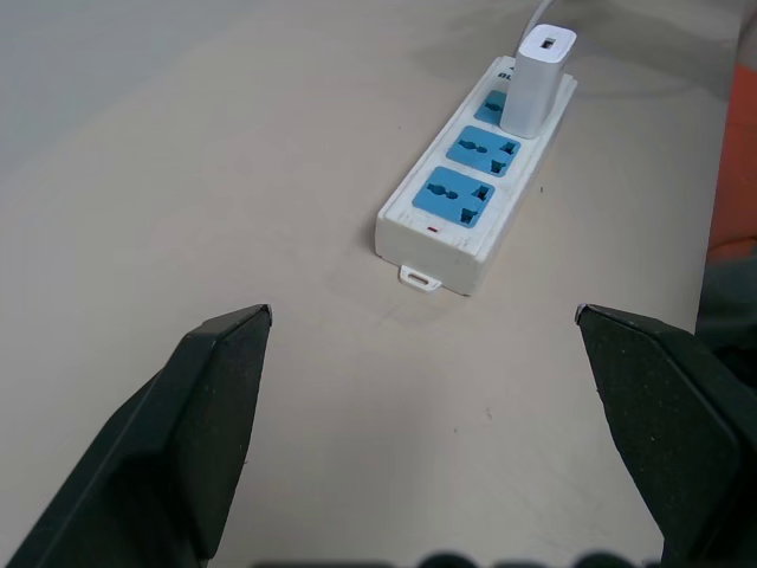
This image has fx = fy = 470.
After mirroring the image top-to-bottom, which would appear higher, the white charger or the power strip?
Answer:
the power strip
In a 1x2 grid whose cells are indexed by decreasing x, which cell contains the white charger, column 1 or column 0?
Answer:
column 0
